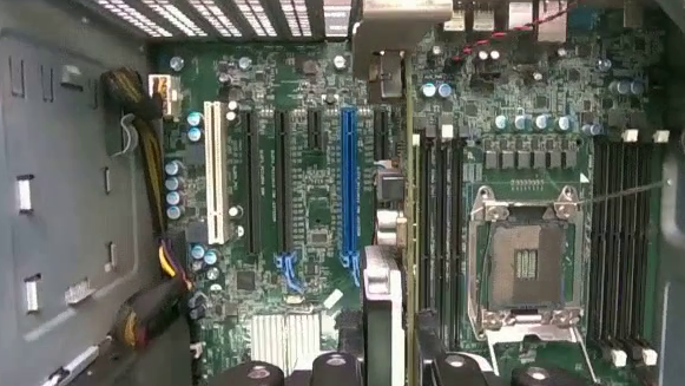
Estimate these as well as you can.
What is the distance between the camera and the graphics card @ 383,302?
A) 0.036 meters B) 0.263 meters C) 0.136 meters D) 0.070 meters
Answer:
C
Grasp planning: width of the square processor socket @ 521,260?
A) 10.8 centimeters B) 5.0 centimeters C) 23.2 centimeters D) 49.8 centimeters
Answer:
B
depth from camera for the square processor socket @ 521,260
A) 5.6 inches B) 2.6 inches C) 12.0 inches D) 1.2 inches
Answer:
C
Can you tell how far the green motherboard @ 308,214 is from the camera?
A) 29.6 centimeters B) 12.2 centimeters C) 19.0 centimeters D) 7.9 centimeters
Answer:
A
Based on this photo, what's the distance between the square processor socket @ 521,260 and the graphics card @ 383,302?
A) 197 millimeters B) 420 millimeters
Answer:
A
